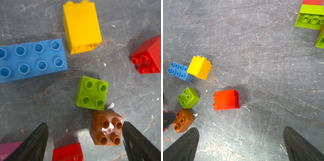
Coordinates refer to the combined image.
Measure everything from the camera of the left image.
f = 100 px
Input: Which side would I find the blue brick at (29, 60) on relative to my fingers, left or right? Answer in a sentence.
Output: To center on the blue brick at (29, 60), the arm must translate left.
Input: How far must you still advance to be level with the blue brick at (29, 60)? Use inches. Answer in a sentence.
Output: Measured along the approach axis, the fingertips are short of the blue brick at (29, 60) by 1 in.
